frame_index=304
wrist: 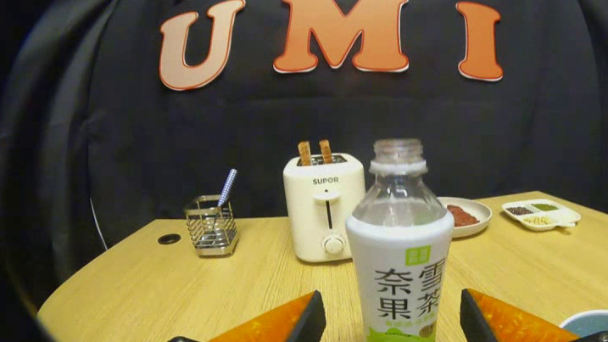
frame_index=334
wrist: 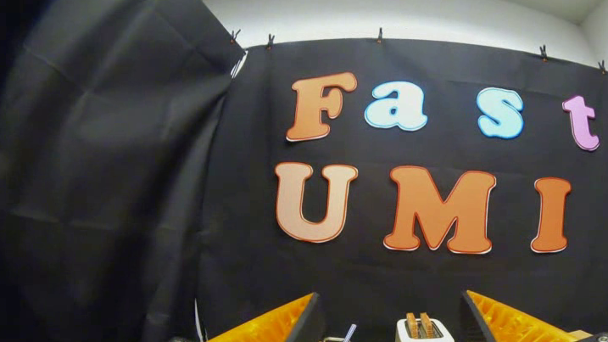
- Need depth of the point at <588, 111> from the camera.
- 63.4 cm
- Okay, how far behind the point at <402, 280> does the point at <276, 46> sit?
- 50.3 cm
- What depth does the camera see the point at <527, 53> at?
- 83.0 cm
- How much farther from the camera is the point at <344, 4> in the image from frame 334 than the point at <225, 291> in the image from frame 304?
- 140.7 cm
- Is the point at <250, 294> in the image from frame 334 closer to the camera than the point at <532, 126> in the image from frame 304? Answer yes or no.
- no
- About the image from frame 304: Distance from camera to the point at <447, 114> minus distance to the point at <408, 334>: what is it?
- 49.0 cm
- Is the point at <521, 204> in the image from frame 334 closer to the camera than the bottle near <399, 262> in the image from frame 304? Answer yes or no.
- no
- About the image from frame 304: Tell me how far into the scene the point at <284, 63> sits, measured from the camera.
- 61.6 cm
